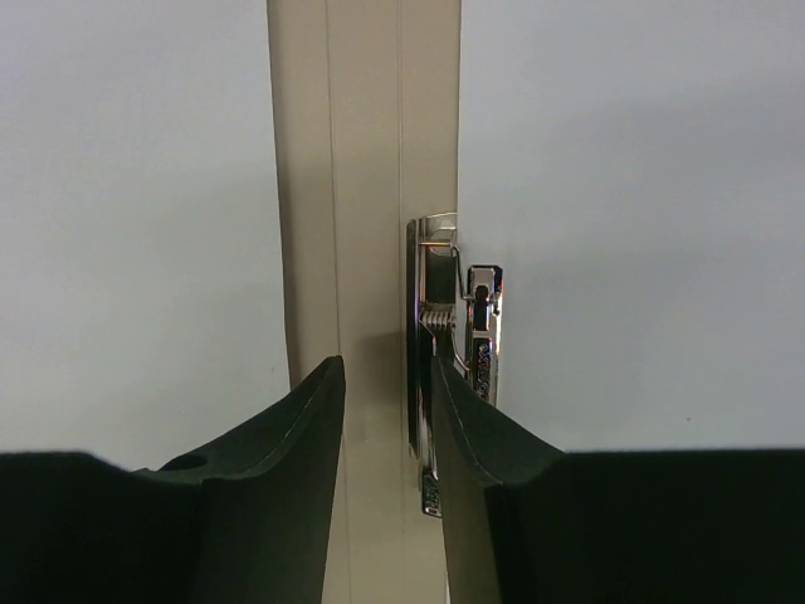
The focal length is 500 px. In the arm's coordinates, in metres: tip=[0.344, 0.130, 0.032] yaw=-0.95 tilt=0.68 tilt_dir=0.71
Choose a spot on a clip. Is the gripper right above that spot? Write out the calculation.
Clip: at (453, 327)
Going straight down, the gripper lands at: (390, 354)
Error right in the image ≈ 0.020 m
Error up in the image ≈ 0.010 m
Image right, in the arm's axes = (cos(yaw), sin(yaw)) = (cos(-0.95), sin(-0.95)) = (0.582, -0.813)
Image up, in the arm's axes = (-sin(yaw), cos(yaw)) = (0.813, 0.582)
Move = error right · image right + error up · image up = 0.020 · (0.582, -0.813) + 0.010 · (0.813, 0.582) = (0.020, -0.010) m
New position = tip + move = (0.344, 0.130) + (0.020, -0.010) = (0.364, 0.120) m
Distance to move = √(0.020² + (-0.010)²) = 0.022 m
Lined up (within 0.02 m)? 0.022 ≥ 0.02, so no
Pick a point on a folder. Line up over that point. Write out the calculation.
Folder: at (364, 189)
Going straight down, the gripper lands at: (390, 354)
Error right in the image ≈ -0.007 m
Error up in the image ≈ 0.053 m
Image right, in the arm's axes = (cos(yaw), sin(yaw)) = (cos(-0.95), sin(-0.95)) = (0.582, -0.813)
Image up, in the arm's axes = (-sin(yaw), cos(yaw)) = (0.813, 0.582)
Move = error right · image right + error up · image up = -0.007 · (0.582, -0.813) + 0.053 · (0.813, 0.582) = (0.039, 0.037) m
New position = tip + move = (0.344, 0.130) + (0.039, 0.037) = (0.383, 0.167) m
Distance to move = √(0.039² + 0.037²) = 0.054 m
Lined up before moving (within 0.02 m)? 0.054 ≥ 0.02, so no
